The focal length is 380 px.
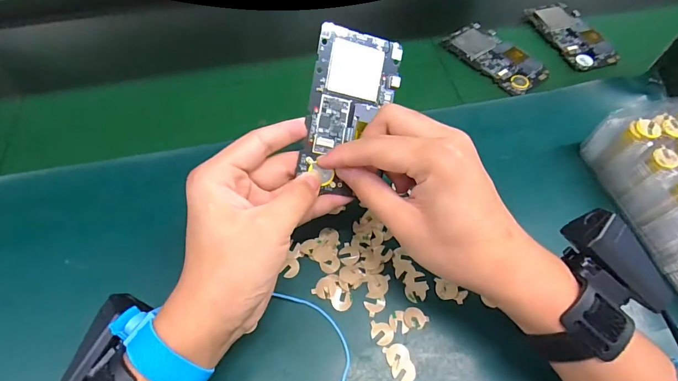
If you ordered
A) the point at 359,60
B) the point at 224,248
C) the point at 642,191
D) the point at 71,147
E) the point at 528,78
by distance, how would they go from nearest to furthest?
the point at 224,248 < the point at 359,60 < the point at 642,191 < the point at 528,78 < the point at 71,147

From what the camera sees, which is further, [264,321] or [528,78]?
[528,78]

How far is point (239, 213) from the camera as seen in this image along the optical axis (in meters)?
0.23

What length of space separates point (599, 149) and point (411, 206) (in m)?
0.24

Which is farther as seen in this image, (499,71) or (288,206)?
(499,71)

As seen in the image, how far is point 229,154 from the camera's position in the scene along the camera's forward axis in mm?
248

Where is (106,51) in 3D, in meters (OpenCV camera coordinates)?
(-0.478, -0.286, 0.770)

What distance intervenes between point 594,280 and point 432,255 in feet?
0.34

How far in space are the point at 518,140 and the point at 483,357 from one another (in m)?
0.22

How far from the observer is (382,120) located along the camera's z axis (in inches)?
10.35

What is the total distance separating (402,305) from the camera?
1.011ft

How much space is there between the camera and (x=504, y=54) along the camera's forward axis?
459 millimetres

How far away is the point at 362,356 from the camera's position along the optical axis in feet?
0.94

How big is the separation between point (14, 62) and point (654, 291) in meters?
0.91

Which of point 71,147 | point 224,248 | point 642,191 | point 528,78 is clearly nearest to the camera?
point 224,248

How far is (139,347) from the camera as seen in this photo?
222 mm

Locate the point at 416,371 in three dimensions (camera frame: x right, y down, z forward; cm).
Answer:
(5.8, 13.7, 28.4)

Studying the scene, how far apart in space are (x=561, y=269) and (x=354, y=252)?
0.16m

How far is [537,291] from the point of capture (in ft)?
0.73

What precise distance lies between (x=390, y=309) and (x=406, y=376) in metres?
0.05

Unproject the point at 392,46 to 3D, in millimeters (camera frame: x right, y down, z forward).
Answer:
(42, -114, 297)

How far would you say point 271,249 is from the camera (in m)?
0.23

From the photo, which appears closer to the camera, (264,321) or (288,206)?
(288,206)
